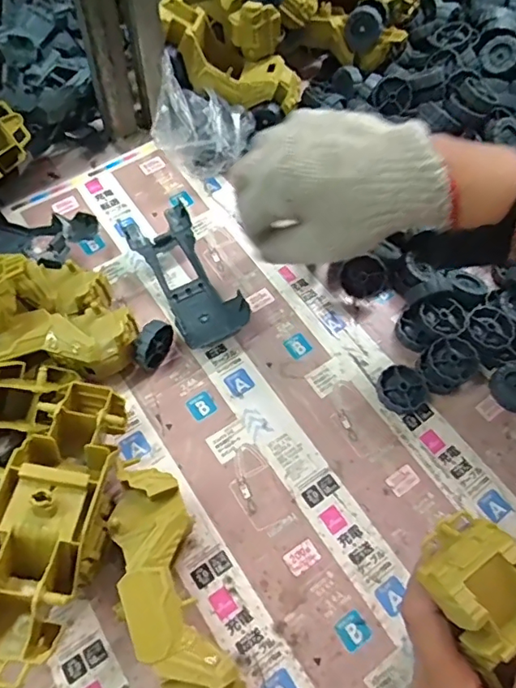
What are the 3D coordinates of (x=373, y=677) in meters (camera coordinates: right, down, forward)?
(0.075, 0.216, 0.340)

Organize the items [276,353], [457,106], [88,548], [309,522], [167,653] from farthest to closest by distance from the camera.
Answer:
[457,106] > [276,353] > [309,522] > [88,548] > [167,653]

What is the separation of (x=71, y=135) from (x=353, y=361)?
0.37 m

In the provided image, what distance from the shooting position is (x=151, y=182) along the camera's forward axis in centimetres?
52.2

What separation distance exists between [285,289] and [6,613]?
0.31m

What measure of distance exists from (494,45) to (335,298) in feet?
1.05

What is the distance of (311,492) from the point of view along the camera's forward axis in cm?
39.2

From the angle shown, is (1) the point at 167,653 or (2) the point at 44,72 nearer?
(1) the point at 167,653

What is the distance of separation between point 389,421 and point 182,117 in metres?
0.35

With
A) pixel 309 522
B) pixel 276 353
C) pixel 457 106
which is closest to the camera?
pixel 309 522

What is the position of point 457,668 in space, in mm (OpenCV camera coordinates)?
(107, 173, 280)

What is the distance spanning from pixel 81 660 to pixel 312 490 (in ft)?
0.62

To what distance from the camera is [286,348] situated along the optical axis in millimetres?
445

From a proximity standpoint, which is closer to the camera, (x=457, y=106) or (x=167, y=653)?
(x=167, y=653)

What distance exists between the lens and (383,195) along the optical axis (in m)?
0.32

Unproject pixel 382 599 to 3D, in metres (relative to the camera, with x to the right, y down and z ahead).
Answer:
(0.085, 0.175, 0.360)

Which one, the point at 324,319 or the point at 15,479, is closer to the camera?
the point at 15,479

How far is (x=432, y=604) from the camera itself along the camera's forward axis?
0.938ft

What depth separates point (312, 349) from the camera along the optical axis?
1.460 feet

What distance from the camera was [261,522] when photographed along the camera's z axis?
380 millimetres

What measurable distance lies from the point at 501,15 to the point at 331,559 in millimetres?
562

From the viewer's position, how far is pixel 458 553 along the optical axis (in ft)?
0.94

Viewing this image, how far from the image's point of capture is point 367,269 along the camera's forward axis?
0.44 m
